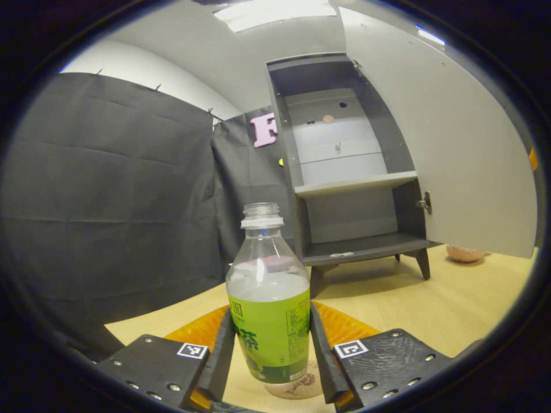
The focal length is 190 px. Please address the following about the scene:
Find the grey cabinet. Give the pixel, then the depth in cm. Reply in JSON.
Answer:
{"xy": [353, 172], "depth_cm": 73.3}

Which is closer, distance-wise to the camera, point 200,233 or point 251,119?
point 200,233

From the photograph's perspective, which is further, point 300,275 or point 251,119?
point 251,119

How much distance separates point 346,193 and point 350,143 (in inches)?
10.65

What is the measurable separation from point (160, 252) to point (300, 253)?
78.4cm

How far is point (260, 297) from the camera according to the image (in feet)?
0.313

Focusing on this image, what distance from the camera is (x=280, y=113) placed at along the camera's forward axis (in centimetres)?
53.9

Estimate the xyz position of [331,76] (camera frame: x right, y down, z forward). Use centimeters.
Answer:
(27.7, -70.1, 63.3)

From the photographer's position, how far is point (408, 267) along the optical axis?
52.3 centimetres

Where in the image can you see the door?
[445, 143]

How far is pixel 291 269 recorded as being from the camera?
0.112 meters

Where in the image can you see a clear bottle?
(267, 298)

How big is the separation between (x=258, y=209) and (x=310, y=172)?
701mm

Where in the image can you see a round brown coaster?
[297, 387]

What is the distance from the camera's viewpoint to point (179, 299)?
819mm

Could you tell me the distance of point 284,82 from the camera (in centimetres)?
68.5

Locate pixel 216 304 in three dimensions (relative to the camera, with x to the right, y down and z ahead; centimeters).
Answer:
(-18.3, 35.6, 48.4)

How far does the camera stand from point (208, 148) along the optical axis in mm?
1341

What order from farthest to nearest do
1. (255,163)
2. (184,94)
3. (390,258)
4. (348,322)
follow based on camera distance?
(184,94) → (255,163) → (390,258) → (348,322)

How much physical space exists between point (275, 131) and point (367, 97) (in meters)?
0.797

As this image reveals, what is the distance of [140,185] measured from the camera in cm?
79.9
